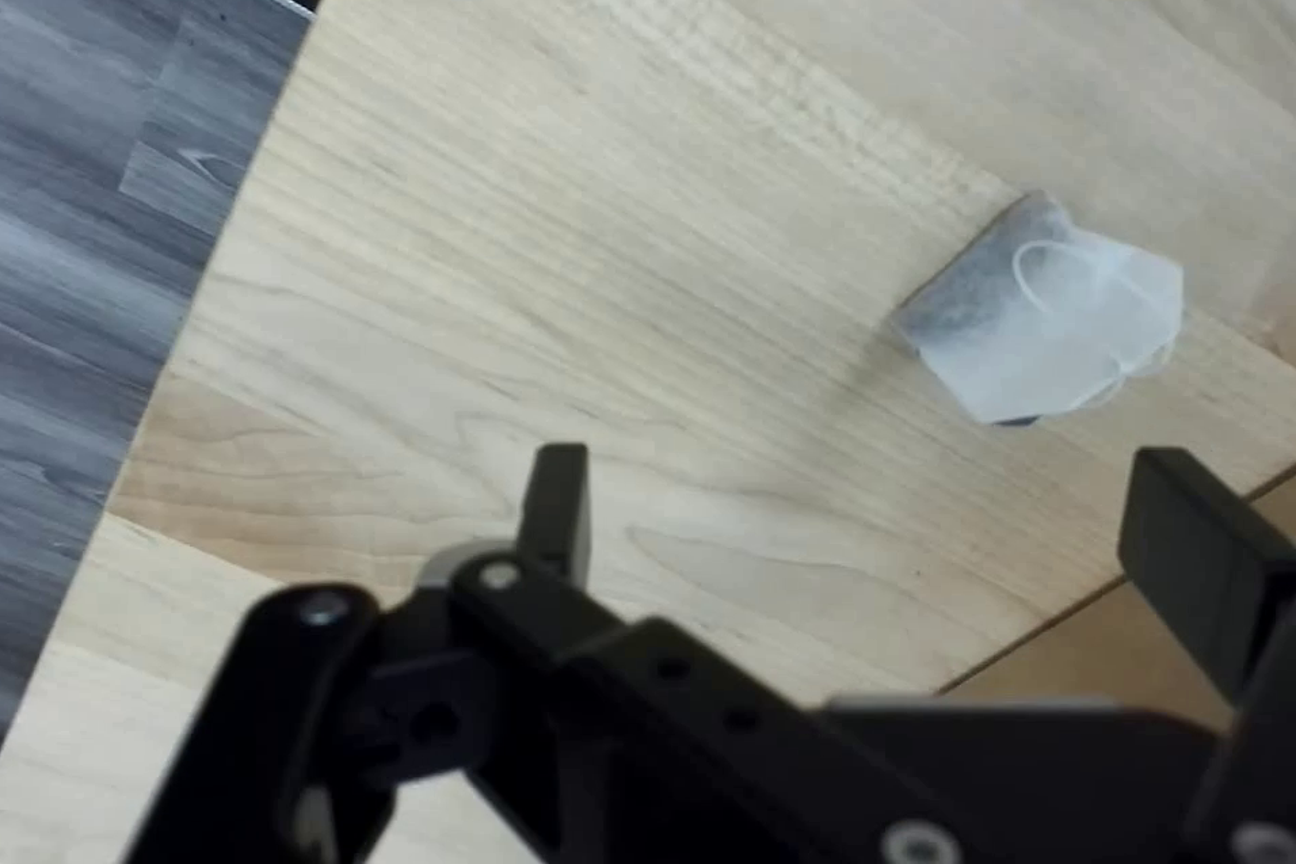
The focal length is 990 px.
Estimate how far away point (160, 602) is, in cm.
24.6
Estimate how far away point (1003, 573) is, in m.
0.257
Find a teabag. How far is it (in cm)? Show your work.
Pixel: (1044, 319)
Endpoints: (960, 401), (1128, 246)
Size in the image = √((1128 - 960)² + (401 - 246)²) = 229 px
Physical size ≈ 4.1 cm
Depth = focal length · physical size / size in the image = 990 · 4.1 / 229 = 17.7 cm
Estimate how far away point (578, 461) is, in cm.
14.7
